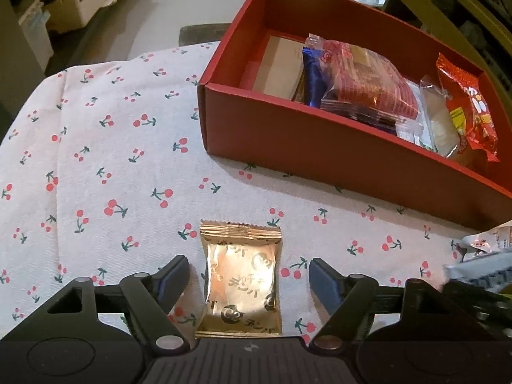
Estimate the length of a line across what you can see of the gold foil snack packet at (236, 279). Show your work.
Actual span ≈ 3.8 cm
Edge pixels: (206, 279), (274, 279)
Span in pixels = 274 - 206 = 68 px
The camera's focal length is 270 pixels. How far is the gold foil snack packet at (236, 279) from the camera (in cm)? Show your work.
Distance from the camera = focal length * actual span / span in pixels = 270 * 3.8 / 68 = 15.1 cm
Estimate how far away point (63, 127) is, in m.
0.179
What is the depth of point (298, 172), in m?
0.186
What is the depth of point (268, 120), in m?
0.143
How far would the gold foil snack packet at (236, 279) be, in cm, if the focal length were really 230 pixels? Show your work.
Distance from the camera = focal length * actual span / span in pixels = 230 * 3.8 / 68 = 12.9 cm
